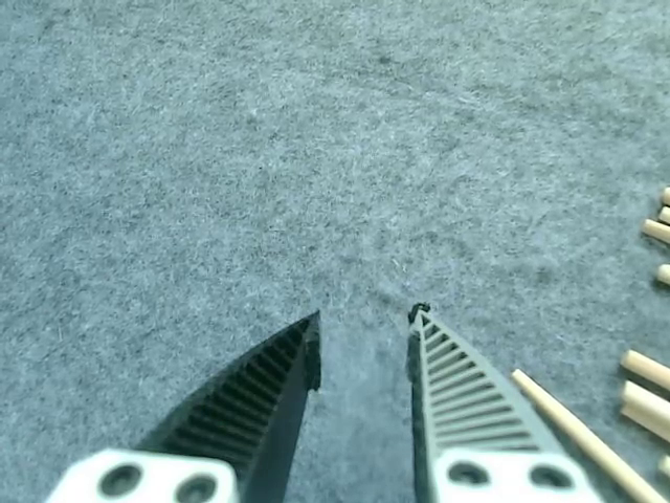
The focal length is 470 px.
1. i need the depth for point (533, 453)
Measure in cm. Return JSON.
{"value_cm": 8.1}
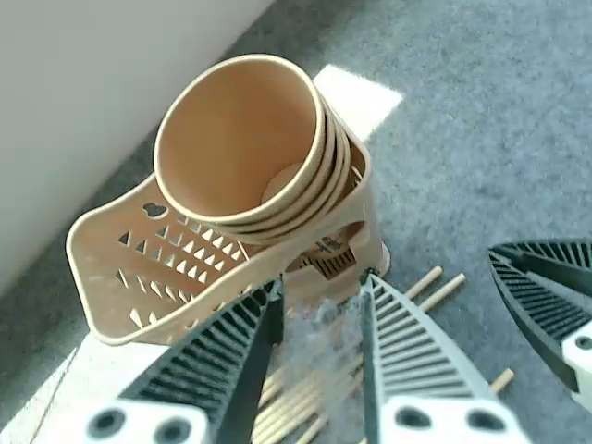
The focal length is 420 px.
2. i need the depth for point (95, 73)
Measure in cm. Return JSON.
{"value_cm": 37.0}
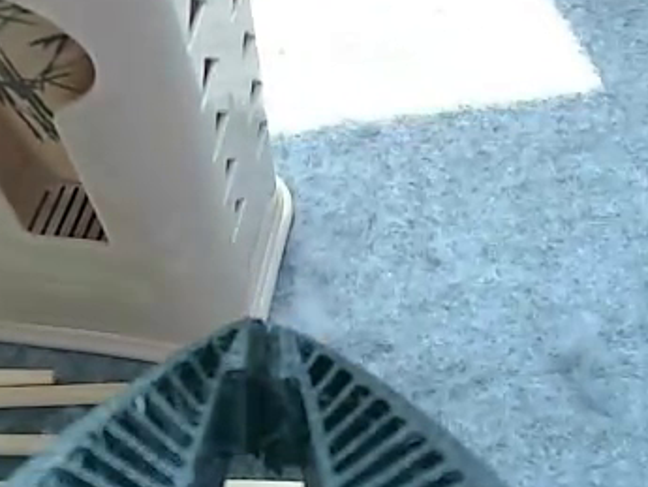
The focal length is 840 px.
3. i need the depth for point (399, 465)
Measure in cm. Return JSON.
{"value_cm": 9.7}
